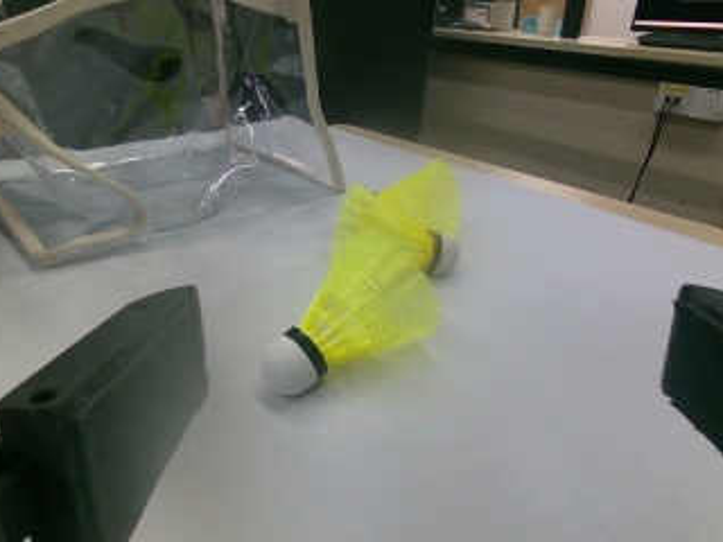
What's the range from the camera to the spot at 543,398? 221 millimetres
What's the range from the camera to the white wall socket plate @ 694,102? 1269 millimetres
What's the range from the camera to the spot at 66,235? 349 millimetres
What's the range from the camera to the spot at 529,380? 231 millimetres
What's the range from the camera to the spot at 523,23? 1811 millimetres
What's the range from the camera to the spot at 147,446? 72 millimetres
